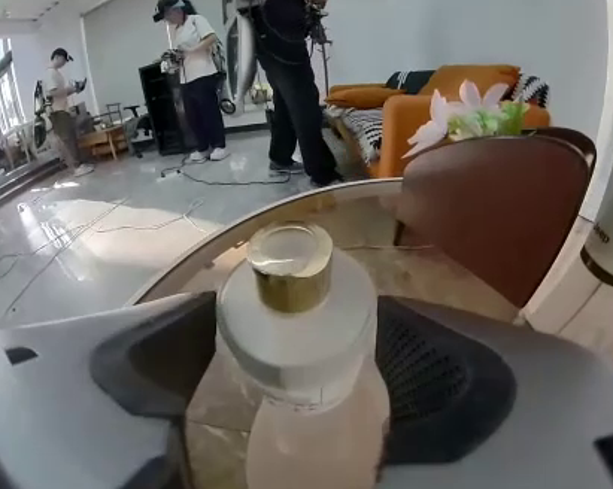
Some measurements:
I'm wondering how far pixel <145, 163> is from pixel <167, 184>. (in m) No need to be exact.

0.98 m

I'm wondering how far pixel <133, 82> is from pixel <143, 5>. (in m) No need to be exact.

1.22 m

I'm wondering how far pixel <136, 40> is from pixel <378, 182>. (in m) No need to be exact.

4.13 m

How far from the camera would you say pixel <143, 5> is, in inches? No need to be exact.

61 in

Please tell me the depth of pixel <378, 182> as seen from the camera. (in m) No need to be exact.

0.32 m

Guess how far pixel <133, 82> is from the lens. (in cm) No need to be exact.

227 cm

